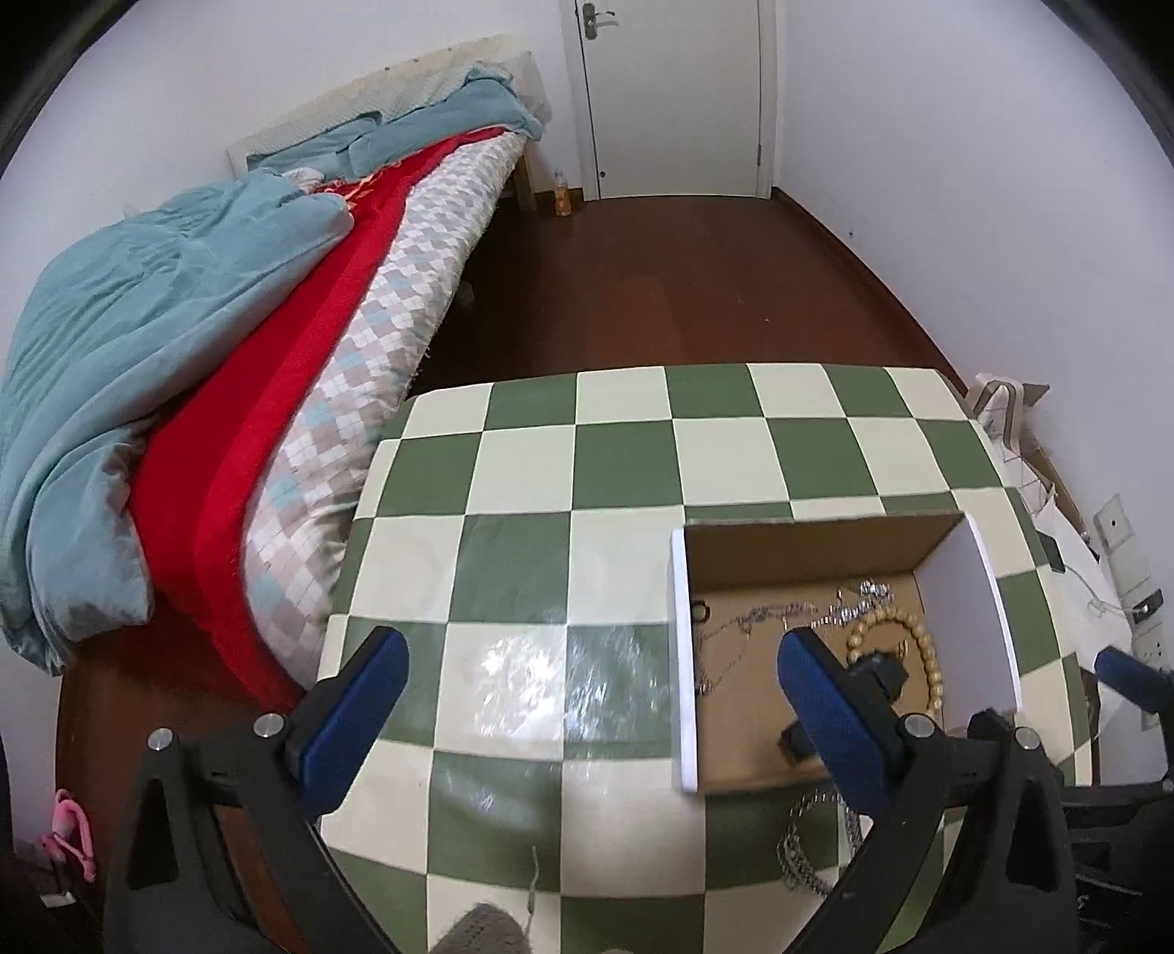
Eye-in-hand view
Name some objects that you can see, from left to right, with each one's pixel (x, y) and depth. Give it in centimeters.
- red blanket: [254, 391]; 36.5 cm
- bed: [423, 152]; 109.2 cm
- orange plastic bottle: [563, 207]; 172.9 cm
- silver chain necklace: [872, 595]; 24.3 cm
- wooden bead bracelet: [917, 630]; 22.1 cm
- white cardboard box: [938, 566]; 21.8 cm

